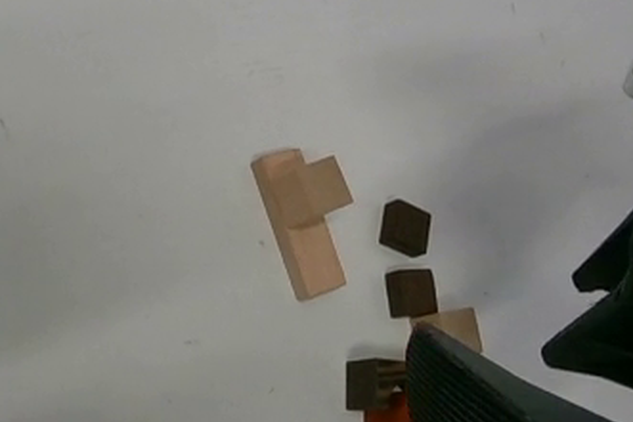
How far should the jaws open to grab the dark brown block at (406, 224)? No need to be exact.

3 cm.

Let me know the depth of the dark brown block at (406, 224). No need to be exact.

49 cm.

